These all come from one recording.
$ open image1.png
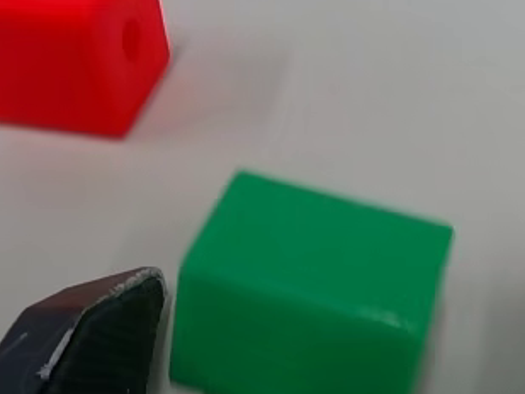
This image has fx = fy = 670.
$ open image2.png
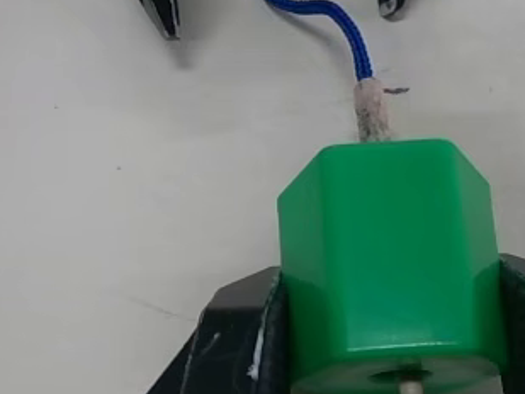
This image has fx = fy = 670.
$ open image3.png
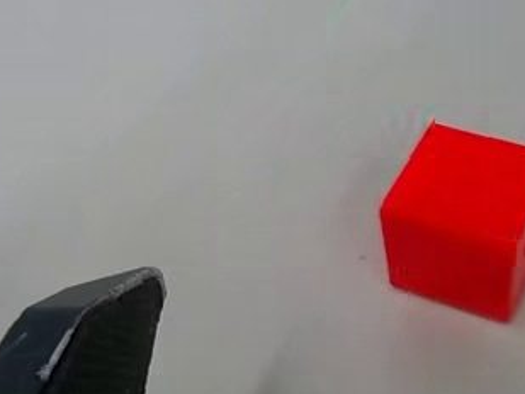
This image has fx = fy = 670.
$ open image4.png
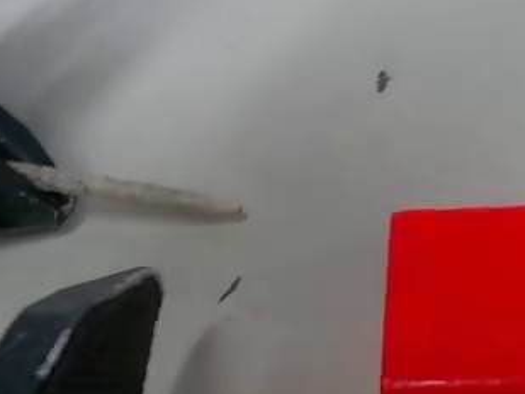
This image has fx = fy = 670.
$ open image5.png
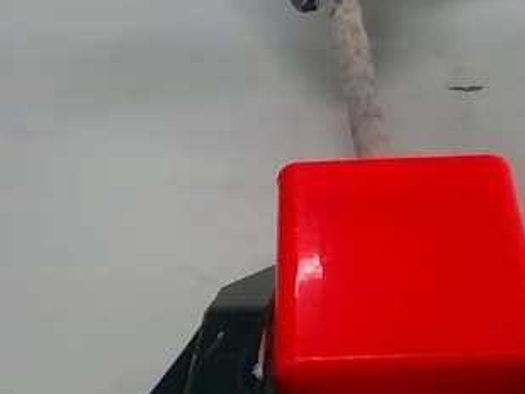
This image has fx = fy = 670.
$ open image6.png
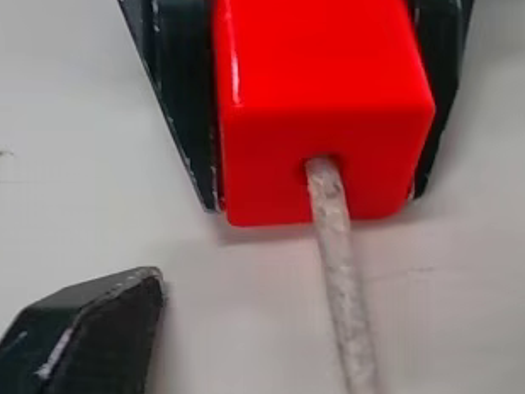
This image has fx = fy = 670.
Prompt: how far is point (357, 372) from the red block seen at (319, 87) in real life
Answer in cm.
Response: 3.9 centimetres.

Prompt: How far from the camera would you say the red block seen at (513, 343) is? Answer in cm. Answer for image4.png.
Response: 7.4 centimetres.

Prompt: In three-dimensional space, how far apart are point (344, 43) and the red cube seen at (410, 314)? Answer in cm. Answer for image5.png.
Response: 5.0 centimetres.

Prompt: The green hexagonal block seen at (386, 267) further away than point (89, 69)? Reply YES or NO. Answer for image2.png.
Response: NO.

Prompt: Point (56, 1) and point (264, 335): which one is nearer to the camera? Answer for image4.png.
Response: Point (264, 335).

